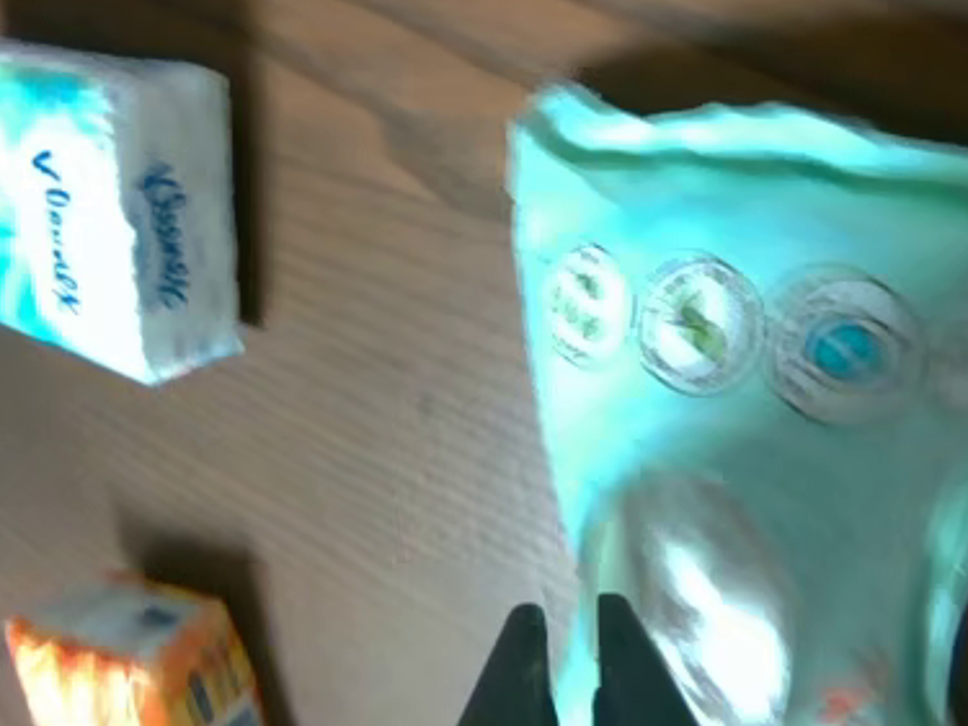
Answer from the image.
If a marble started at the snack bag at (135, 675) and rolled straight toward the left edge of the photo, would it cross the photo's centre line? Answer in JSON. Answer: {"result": "no"}
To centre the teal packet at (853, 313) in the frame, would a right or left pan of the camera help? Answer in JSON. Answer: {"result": "right"}
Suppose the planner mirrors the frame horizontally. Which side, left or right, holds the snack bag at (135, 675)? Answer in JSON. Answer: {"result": "right"}
